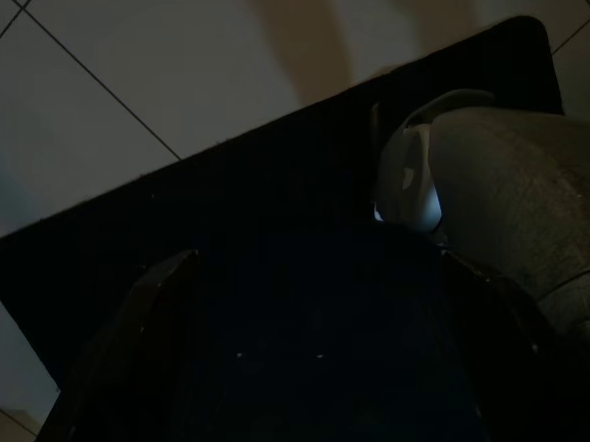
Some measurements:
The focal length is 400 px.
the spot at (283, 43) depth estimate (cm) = 52.7
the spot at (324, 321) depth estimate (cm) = 63.6
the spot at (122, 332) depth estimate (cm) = 7.1
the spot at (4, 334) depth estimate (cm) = 62.8
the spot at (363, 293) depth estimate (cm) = 62.7
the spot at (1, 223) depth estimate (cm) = 57.8
